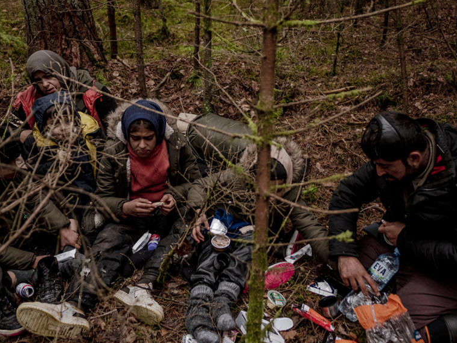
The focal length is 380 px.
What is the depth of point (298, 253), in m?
4.098
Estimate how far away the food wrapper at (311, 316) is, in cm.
338.9
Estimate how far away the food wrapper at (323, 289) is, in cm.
368.4
